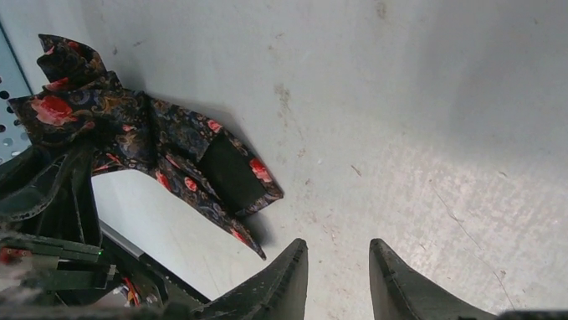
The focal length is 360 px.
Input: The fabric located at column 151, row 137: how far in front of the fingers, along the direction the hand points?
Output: 12.6 cm
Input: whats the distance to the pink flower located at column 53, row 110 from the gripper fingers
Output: 20.4 cm
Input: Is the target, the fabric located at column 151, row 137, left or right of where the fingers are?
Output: left
